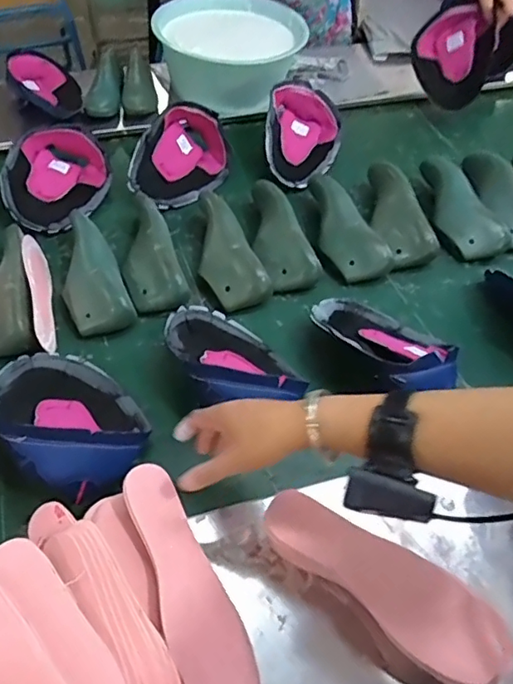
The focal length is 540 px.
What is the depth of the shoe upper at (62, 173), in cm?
92.6
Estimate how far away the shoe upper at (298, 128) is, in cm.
102.2
